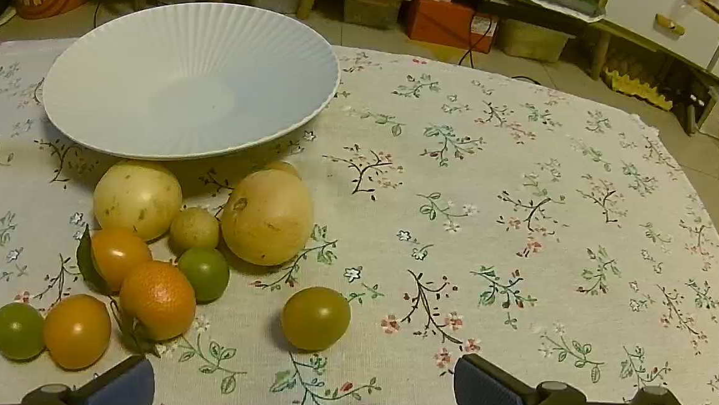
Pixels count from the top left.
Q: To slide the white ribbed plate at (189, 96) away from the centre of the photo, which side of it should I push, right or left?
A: right
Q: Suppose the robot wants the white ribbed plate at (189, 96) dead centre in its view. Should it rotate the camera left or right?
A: left
